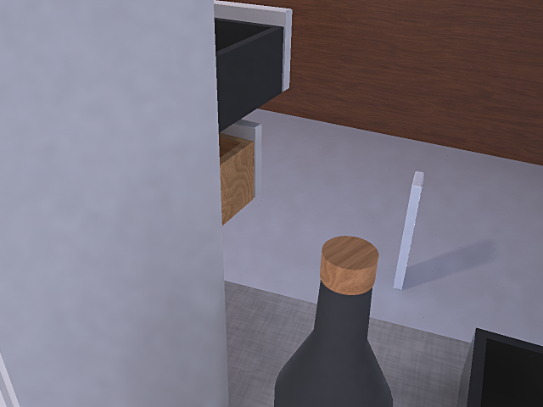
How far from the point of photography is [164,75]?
316 millimetres

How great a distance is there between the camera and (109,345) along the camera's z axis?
0.34 meters

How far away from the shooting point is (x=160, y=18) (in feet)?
0.98

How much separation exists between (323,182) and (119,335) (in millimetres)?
2282

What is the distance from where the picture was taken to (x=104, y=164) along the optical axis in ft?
0.96

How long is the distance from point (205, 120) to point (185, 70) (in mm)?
45

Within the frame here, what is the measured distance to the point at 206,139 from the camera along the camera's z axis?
1.235 feet

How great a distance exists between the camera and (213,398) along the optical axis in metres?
0.51

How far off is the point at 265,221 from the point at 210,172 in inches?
74.88

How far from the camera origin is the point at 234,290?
2.316 feet

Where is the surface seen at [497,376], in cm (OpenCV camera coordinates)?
(23.4, 17.9, 56.1)

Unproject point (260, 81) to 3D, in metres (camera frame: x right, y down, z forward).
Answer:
(-0.011, -0.109, 0.470)

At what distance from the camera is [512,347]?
21.13 inches

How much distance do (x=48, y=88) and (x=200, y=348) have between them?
285 millimetres

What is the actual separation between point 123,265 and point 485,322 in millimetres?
1719

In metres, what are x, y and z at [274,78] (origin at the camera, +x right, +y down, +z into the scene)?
(0.002, -0.117, 0.493)

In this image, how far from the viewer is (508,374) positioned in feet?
1.82
